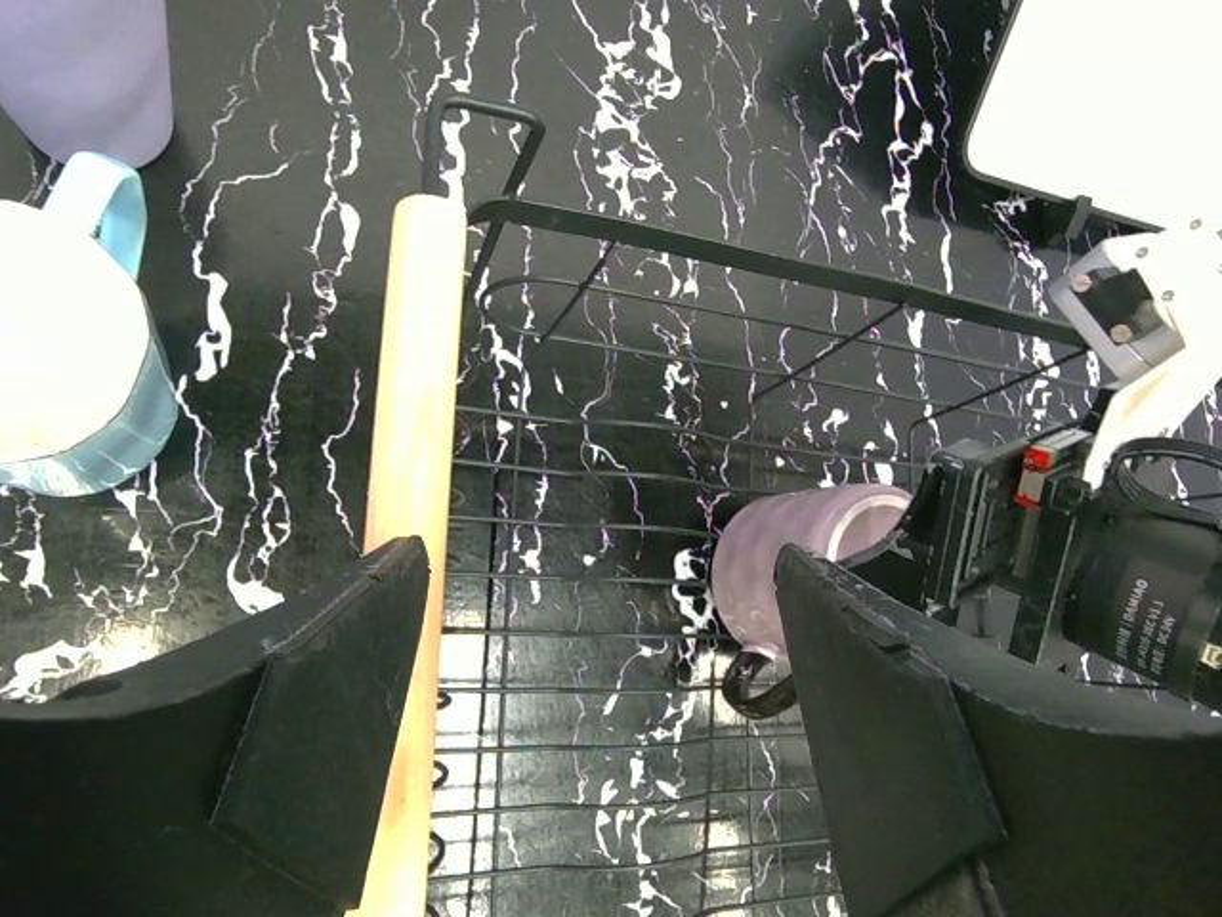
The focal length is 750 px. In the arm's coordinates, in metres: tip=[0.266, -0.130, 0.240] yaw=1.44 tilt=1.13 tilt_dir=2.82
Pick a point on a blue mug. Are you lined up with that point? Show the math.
Blue mug: pixel (67, 373)
Spot straight below the gripper: (426, 602)
Offset right in the picture ≈ -0.128 m
Offset up in the picture ≈ 0.061 m
Picture right, in the arm's axes = (cos(yaw), sin(yaw)) = (cos(1.44), sin(1.44)) = (0.130, 0.991)
Picture up, in the arm's axes = (-sin(yaw), cos(yaw)) = (-0.991, 0.130)
Move = offset right * picture right + offset up * picture up = -0.128 * (0.130, 0.991) + 0.061 * (-0.991, 0.130) = (-0.077, -0.119) m
Target = tip + move = (0.266, -0.130) + (-0.077, -0.119) = (0.189, -0.249) m
Distance to move = sqrt((-0.077)^2 + (-0.119)^2) = 0.142 m
Lined up (within 0.02 m)? 0.142 >= 0.02, so no
